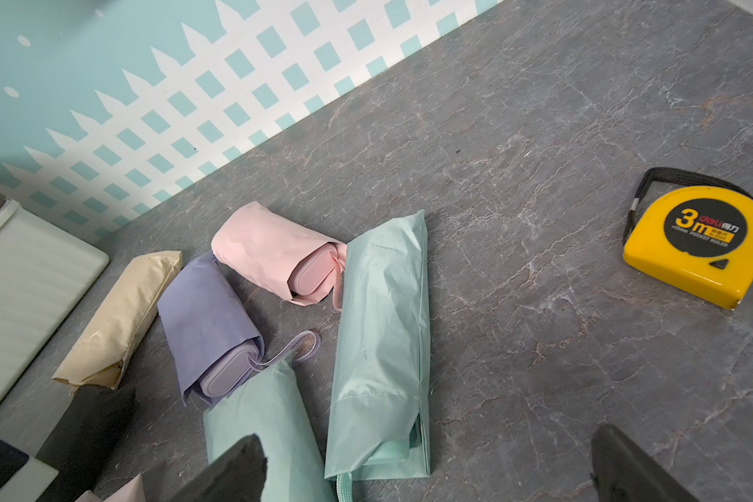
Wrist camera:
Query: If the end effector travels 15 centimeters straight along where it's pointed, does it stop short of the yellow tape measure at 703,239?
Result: No
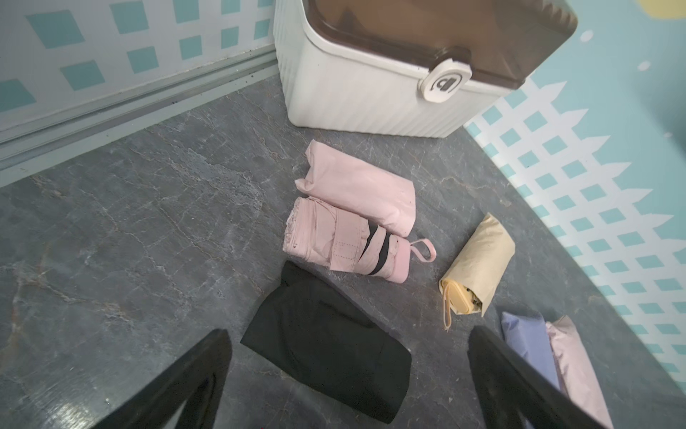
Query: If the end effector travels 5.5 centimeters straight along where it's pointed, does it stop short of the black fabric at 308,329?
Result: Yes
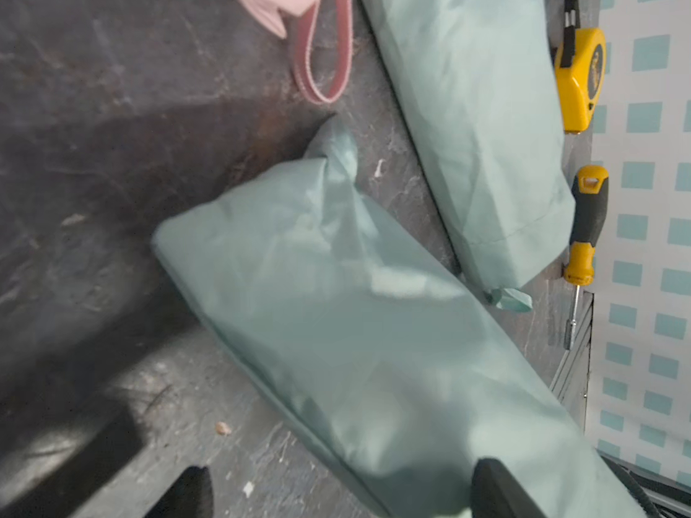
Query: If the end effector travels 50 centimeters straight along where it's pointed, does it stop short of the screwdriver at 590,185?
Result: No
